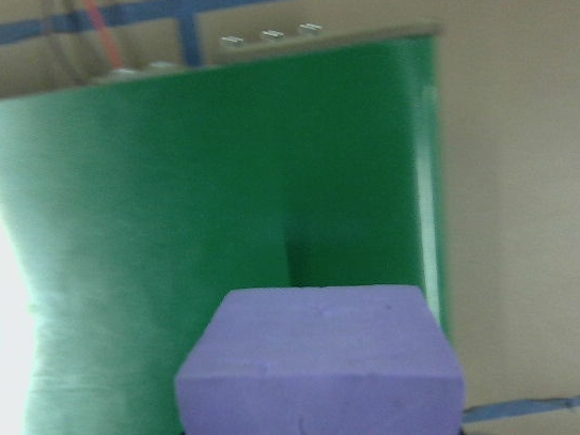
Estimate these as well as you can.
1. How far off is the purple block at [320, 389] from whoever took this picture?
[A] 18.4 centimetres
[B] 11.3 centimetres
[B]
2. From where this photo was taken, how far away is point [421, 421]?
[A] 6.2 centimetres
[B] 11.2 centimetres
[B]
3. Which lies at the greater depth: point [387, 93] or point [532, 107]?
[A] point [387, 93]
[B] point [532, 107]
[B]
